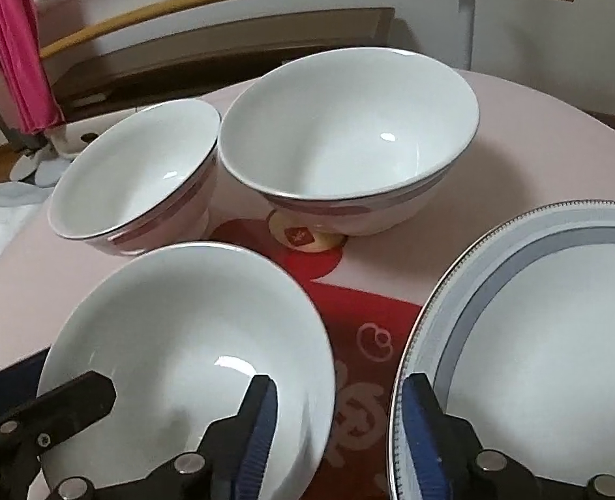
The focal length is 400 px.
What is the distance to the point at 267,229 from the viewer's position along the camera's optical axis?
0.223 m

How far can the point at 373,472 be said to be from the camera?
13.5cm

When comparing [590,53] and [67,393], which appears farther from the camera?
[590,53]

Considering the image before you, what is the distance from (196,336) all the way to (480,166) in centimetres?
18.5

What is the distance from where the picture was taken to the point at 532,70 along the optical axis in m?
1.162

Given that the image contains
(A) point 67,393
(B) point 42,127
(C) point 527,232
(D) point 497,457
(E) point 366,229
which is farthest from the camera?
(B) point 42,127

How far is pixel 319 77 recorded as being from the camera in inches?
8.02

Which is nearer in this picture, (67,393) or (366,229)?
(67,393)

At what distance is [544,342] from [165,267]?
15.1 centimetres

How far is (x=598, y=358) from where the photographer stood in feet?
0.416

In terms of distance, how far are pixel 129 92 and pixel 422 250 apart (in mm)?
1390

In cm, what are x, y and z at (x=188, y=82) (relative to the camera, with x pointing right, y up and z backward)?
(-38.8, 54.1, -117.9)

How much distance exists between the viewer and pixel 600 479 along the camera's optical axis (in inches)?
2.13

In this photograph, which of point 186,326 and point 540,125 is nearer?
point 186,326

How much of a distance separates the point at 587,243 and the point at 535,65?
4.490ft

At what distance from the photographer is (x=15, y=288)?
0.801ft

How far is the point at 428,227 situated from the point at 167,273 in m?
0.130

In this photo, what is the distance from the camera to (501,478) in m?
0.061

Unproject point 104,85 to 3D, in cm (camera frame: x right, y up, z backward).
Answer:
(-72.1, 59.1, -121.2)

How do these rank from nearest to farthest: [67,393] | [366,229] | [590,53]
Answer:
[67,393] < [366,229] < [590,53]

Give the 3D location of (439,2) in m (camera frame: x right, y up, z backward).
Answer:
(0.402, 0.807, -1.068)

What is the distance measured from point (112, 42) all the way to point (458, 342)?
1.802 m

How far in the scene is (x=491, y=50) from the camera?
116.4cm
